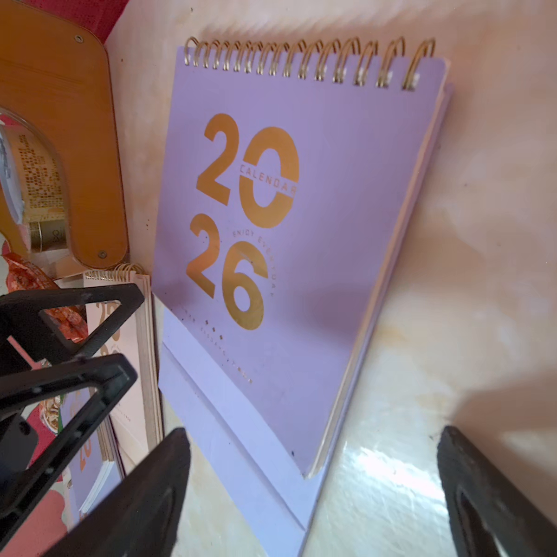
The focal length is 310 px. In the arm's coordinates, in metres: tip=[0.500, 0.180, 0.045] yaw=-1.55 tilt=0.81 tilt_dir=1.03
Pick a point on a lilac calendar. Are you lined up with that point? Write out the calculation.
Lilac calendar: pixel (294, 167)
Going straight down, the gripper lands at: (369, 405)
Gap right in the image ≈ -0.023 m
Gap up in the image ≈ 0.085 m
Image right, in the arm's axes = (cos(yaw), sin(yaw)) = (cos(-1.55), sin(-1.55)) = (0.021, -1.000)
Image up, in the arm's axes = (-sin(yaw), cos(yaw)) = (1.000, 0.021)
Move = gap right * image right + gap up * image up = -0.023 * (0.021, -1.000) + 0.085 * (1.000, 0.021) = (0.085, 0.025) m
New position = tip + move = (0.500, 0.180) + (0.085, 0.025) = (0.585, 0.205) m
Length of the move = sqrt(0.085^2 + 0.025^2) = 0.089 m
Lined up (within 0.02 m)? 0.089 >= 0.02, so no
